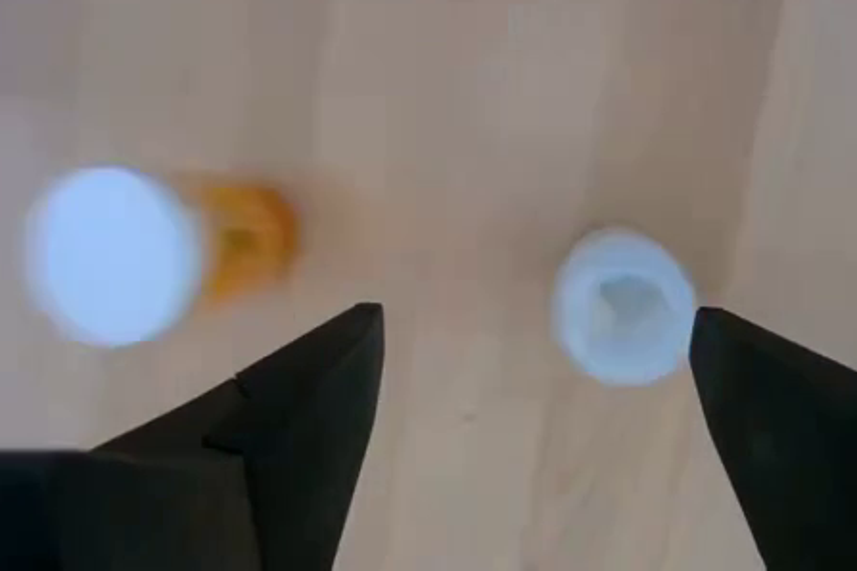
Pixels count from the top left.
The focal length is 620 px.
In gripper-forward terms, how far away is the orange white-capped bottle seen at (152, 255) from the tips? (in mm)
Something like 44 mm.

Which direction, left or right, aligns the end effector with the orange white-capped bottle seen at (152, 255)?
Left, judging by the image.

